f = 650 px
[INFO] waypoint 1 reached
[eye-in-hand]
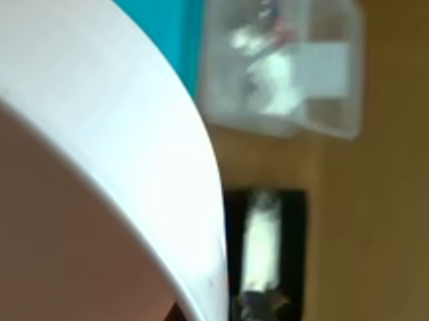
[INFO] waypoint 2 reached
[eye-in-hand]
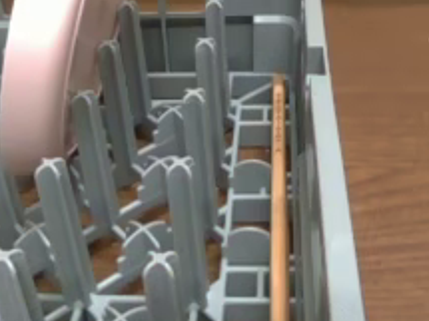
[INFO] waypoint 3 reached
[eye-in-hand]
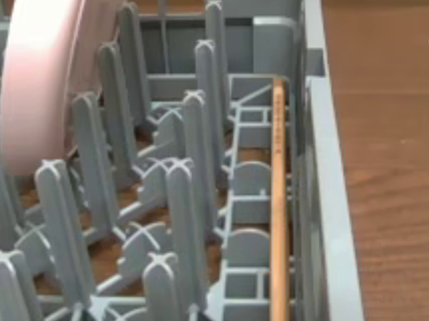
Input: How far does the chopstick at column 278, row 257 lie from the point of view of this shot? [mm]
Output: I'd estimate 302 millimetres.
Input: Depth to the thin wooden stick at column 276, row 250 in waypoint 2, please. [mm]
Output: About 302 millimetres.
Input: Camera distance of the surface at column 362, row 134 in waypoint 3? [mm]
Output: Estimated at 429 millimetres.
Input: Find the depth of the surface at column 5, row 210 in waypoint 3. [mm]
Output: Its depth is about 345 millimetres.
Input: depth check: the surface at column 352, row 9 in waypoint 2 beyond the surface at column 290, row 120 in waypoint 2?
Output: Yes.
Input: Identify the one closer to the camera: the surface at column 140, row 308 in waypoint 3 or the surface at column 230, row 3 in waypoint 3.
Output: The surface at column 140, row 308 in waypoint 3 is closer.
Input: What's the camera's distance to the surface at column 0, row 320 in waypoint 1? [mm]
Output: That's 140 millimetres.
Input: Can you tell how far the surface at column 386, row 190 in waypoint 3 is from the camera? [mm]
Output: Roughly 382 millimetres.
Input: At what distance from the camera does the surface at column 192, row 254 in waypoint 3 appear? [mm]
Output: Somewhere near 278 millimetres.
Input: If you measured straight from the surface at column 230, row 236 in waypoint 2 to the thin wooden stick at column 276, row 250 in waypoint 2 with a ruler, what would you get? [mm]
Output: Looks like 23 millimetres.
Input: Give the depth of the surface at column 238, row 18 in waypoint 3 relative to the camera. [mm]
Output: I'd estimate 438 millimetres.
